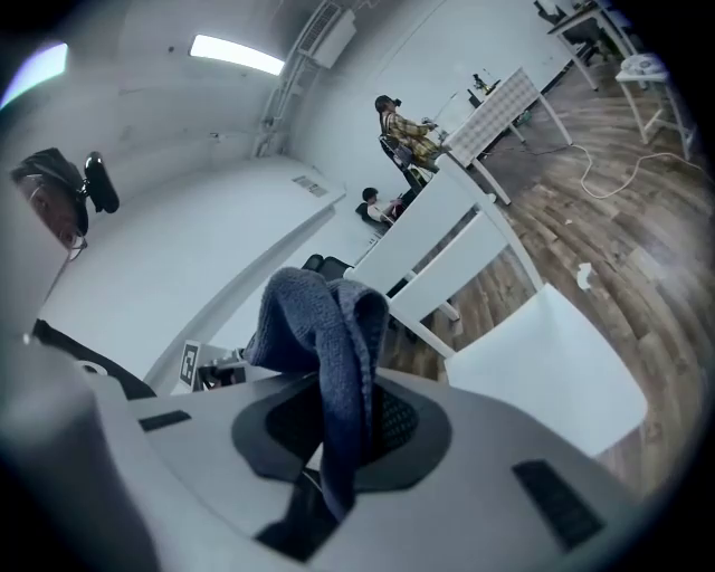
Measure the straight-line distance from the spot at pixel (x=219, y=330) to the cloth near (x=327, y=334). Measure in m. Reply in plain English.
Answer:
1.46 meters
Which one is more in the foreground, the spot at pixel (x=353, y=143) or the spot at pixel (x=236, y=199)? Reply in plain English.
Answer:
The spot at pixel (x=236, y=199) is nearer.
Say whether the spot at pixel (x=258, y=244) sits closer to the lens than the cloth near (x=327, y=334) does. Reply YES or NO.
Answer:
NO
